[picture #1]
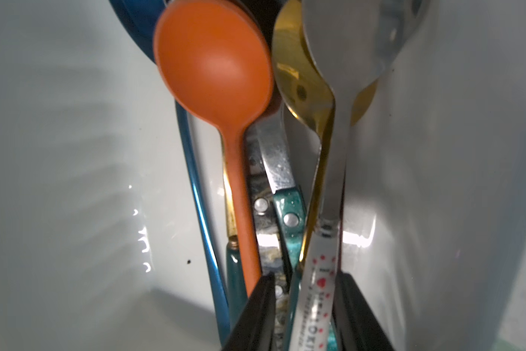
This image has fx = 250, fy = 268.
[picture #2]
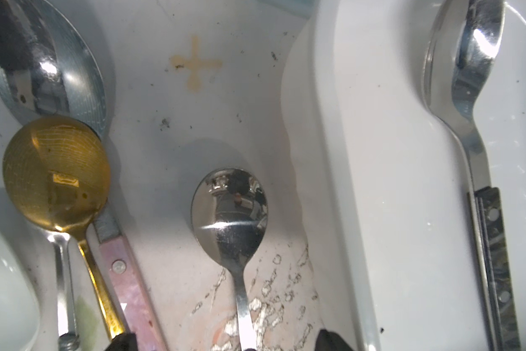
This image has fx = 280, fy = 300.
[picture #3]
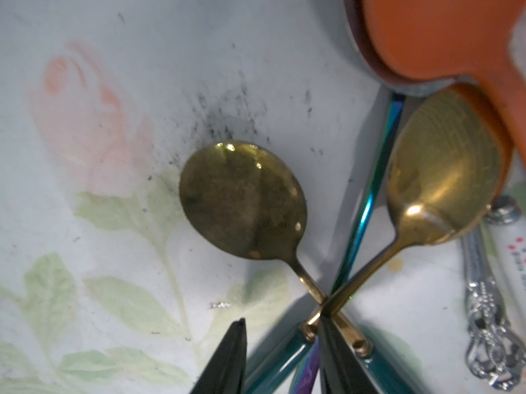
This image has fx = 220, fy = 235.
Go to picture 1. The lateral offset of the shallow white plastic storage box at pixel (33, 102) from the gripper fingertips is 9.9 centimeters left.
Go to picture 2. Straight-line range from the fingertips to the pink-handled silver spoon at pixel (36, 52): 11.5 centimeters.
